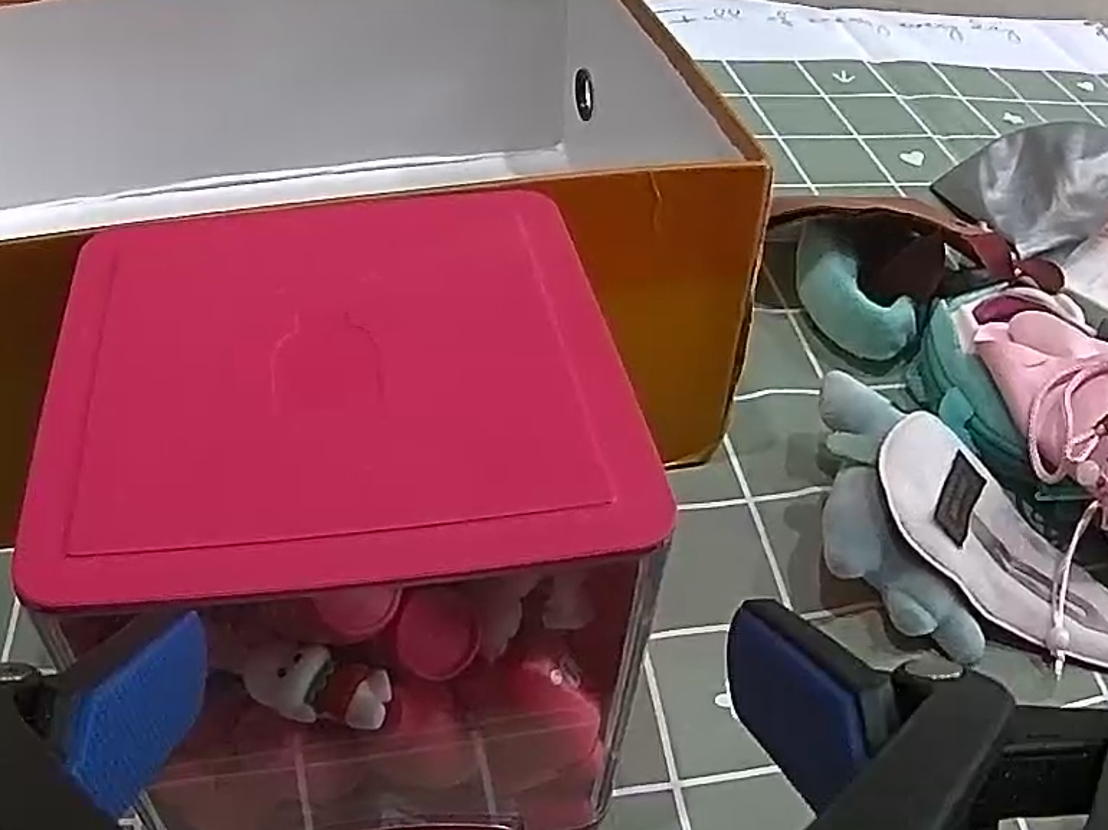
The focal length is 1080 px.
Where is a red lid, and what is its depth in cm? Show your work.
Pixel: (393, 386)
Edge pixels: (41, 424), (622, 367)
Span in the image = √((622 - 41)² + (424 - 367)²) = 584 px
Real span ≈ 11.4 cm
Depth = focal length × real span / span in the image = 1080 × 11.4 / 584 = 21.1 cm
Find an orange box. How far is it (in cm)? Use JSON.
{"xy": [33, 114], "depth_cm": 43.1}
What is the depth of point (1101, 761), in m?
0.08
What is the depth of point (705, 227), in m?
0.28
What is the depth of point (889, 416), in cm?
33.3
